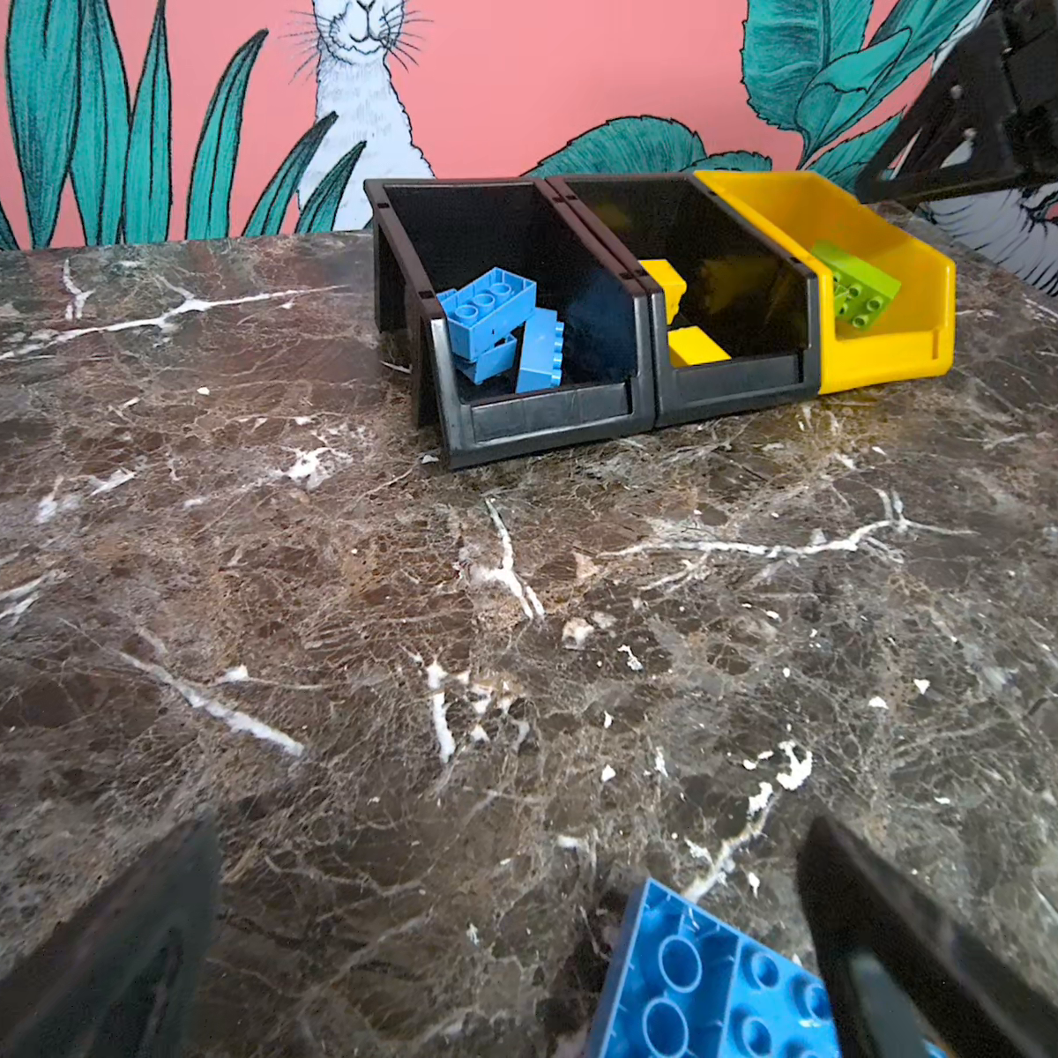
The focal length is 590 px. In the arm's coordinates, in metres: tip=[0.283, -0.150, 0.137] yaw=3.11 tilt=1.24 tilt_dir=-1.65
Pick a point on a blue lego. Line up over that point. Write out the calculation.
Blue lego: at (707, 990)
Spot straight below the gripper: (450, 987)
Offset right in the image ≈ 0.075 m
Offset up in the image ≈ -0.003 m
Image right, in the arm's axes = (cos(yaw), sin(yaw)) = (cos(3.11), sin(3.11)) = (-1.000, 0.032)
Image up, in the arm's axes = (-sin(yaw), cos(yaw)) = (-0.032, -1.000)
Move = offset right × image right + offset up × image up = 0.075 × (-1.000, 0.032) + (-0.003) × (-0.032, -1.000) = (-0.075, 0.005) m
New position = tip + move = (0.283, -0.150) + (-0.075, 0.005) = (0.208, -0.145) m
Distance to move = √((-0.075)² + 0.005²) = 0.075 m
Already lined up (within 0.02 m)? 0.075 ≥ 0.02, so no
